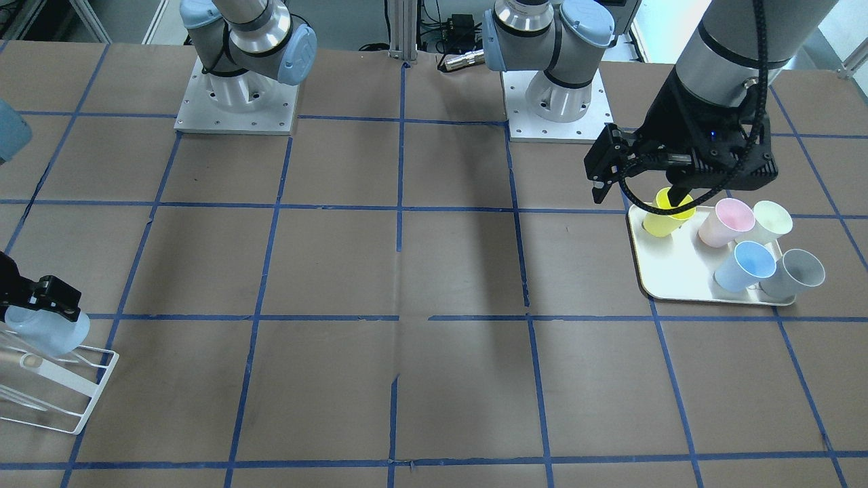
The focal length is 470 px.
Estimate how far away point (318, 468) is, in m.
0.724
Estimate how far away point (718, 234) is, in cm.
91.2
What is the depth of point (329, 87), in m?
1.141
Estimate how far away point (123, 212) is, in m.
0.937
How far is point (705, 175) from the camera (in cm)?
38.5
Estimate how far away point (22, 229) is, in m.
0.903
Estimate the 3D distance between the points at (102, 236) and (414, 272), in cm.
60.1
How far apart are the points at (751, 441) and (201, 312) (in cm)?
95.6
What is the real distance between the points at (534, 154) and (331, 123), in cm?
46.8
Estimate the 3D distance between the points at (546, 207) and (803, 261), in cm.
47.7
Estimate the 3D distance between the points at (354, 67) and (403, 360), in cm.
74.5
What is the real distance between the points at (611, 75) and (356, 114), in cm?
65.6
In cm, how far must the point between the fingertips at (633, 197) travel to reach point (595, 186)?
6.0
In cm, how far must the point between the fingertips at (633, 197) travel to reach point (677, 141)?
13.0
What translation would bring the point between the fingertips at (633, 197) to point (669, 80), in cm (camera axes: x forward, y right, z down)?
-13.4, -2.4, -9.1
